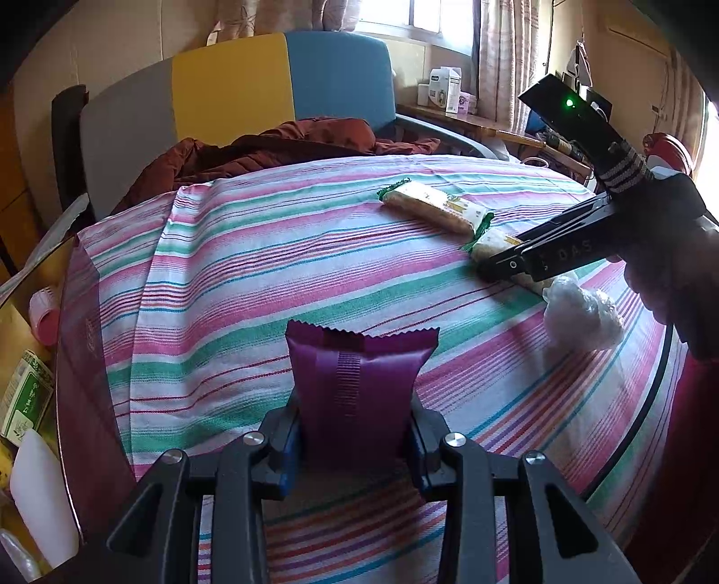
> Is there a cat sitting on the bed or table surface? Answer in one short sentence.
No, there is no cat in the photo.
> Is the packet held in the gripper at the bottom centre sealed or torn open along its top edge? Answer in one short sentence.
Its top edge is sealed.
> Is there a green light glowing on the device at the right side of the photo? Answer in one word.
Yes
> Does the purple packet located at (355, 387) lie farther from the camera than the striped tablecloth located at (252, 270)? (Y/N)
N.
